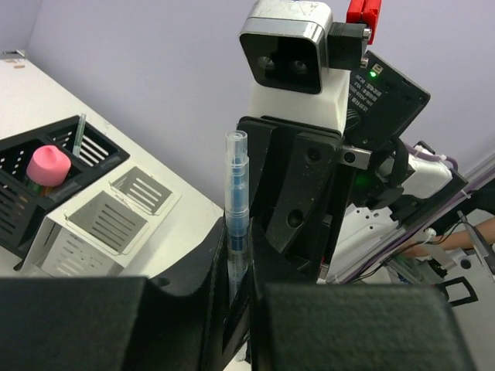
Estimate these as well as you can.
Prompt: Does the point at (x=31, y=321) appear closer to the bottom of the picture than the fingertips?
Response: Yes.

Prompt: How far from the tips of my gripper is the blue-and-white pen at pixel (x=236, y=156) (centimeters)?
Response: 5.1 cm.

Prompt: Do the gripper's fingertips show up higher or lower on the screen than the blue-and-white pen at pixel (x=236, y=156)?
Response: Lower.

